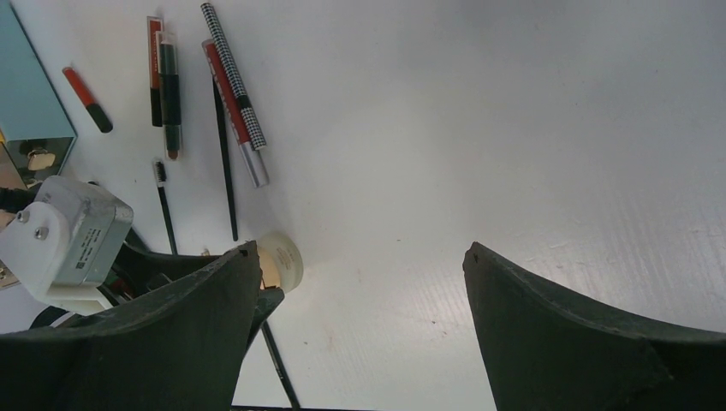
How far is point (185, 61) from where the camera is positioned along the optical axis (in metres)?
0.346

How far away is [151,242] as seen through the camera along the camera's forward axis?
0.460m

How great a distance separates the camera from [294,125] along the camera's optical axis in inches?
11.54

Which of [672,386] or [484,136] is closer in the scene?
[672,386]

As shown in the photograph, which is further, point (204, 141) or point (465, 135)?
point (204, 141)

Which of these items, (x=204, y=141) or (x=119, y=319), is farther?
(x=204, y=141)

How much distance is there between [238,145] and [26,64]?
400 mm

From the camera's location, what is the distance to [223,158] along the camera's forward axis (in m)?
0.344

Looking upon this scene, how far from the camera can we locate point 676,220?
17.8cm

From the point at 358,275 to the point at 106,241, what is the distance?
169mm

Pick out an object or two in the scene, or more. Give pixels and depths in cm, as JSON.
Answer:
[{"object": "checked pen", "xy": [239, 92], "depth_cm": 30.8}]

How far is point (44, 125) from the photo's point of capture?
47.4cm

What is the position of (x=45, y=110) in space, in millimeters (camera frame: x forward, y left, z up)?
(483, 424, 125)

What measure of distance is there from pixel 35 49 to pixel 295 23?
1.586ft

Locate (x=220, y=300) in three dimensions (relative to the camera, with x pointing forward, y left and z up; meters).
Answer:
(0.107, 0.042, -0.028)

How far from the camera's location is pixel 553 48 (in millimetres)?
189

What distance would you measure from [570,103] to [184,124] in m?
0.341

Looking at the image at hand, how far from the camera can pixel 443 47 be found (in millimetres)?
218
